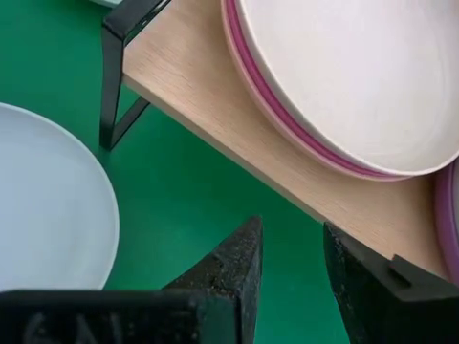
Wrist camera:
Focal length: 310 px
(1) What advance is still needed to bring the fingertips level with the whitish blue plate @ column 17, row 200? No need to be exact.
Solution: 12 cm
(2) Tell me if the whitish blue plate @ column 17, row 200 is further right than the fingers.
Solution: no
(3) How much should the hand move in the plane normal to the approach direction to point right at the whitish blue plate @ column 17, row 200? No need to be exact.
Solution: left by 20 cm; down by 5 cm
